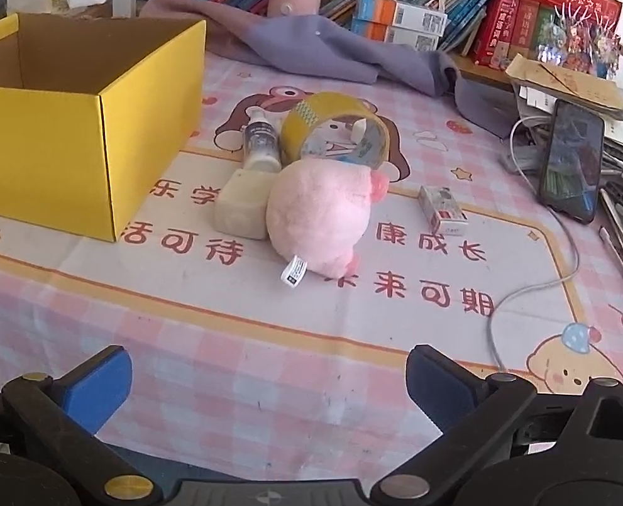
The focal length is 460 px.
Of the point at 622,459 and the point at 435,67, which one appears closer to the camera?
the point at 622,459

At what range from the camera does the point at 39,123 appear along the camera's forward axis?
261 mm

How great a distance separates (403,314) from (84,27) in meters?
0.425

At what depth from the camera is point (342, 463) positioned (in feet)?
1.021

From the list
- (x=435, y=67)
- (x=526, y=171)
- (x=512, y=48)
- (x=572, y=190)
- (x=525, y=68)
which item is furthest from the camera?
(x=512, y=48)

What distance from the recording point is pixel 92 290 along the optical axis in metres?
0.289

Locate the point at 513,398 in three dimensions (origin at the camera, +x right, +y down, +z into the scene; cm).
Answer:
(4.0, 2.9, 8.4)

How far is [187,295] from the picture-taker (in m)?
0.303

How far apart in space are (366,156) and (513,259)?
0.166 m

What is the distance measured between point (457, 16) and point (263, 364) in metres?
0.705

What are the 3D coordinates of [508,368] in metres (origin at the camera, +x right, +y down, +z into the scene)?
(0.139, 0.080, 0.300)

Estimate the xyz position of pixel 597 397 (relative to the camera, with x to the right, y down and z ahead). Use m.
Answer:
(0.057, 0.029, 0.077)

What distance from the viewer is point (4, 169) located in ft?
0.950

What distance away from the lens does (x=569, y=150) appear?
19.42 inches

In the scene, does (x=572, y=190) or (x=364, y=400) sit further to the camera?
(x=572, y=190)

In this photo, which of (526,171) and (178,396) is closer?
(178,396)

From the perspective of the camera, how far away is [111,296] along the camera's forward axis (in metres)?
0.289

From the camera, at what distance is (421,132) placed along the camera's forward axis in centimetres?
56.3

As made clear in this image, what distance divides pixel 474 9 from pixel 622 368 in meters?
0.637

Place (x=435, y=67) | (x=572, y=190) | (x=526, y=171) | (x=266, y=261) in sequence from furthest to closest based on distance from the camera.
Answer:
(x=435, y=67)
(x=526, y=171)
(x=572, y=190)
(x=266, y=261)

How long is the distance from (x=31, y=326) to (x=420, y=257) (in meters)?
0.299

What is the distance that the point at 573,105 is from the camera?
20.38 inches

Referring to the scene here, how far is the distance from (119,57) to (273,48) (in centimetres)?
24.8
